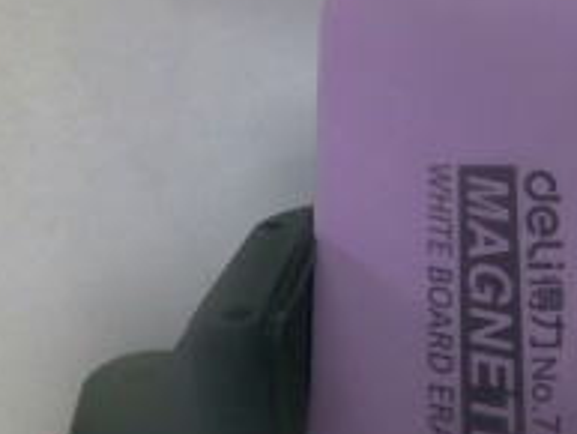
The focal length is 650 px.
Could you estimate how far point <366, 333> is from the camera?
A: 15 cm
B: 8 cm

B

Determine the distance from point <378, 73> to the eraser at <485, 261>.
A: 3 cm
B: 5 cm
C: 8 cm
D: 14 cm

A

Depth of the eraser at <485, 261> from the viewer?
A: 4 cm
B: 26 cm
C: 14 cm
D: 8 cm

D

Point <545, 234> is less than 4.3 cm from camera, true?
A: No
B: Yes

A

